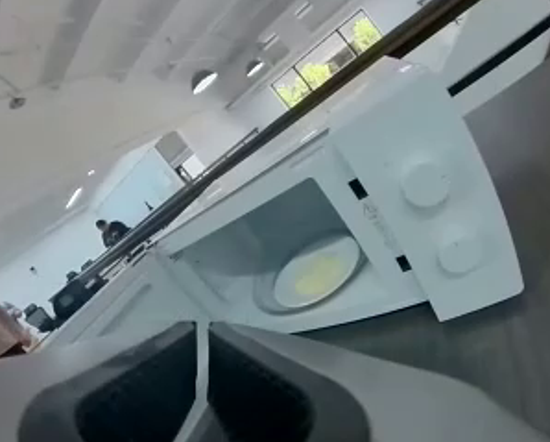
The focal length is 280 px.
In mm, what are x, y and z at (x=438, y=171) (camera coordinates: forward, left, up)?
(217, -132, 37)

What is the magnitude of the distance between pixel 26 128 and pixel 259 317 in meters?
4.639

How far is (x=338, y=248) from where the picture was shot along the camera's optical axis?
1.570 ft

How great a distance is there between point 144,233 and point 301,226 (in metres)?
1.000

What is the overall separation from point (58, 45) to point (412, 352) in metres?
4.604

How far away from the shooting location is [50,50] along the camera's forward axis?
259.3 cm

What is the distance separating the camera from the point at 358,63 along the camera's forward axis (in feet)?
2.528

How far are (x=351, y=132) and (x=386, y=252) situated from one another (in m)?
0.154

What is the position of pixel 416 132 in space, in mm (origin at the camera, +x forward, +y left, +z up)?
(213, -114, 67)

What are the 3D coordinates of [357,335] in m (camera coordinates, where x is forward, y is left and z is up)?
(0.390, -0.118, -0.159)

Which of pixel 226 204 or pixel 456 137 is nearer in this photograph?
pixel 456 137

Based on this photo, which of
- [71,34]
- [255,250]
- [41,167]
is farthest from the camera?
[41,167]

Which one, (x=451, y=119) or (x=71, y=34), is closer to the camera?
(x=451, y=119)

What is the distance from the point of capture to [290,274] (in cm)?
50.7

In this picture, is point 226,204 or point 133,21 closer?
point 226,204

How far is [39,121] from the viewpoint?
3.125 meters

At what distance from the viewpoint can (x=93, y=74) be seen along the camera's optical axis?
3.822 meters

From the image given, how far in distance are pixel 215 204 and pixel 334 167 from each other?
6.10 inches

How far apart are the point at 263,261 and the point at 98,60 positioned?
4966mm

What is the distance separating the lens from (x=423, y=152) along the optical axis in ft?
0.717

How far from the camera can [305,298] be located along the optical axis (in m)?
0.432

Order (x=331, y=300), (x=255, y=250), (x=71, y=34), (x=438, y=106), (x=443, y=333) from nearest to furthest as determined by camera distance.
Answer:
1. (x=438, y=106)
2. (x=443, y=333)
3. (x=331, y=300)
4. (x=255, y=250)
5. (x=71, y=34)

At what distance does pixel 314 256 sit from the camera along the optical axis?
0.510m
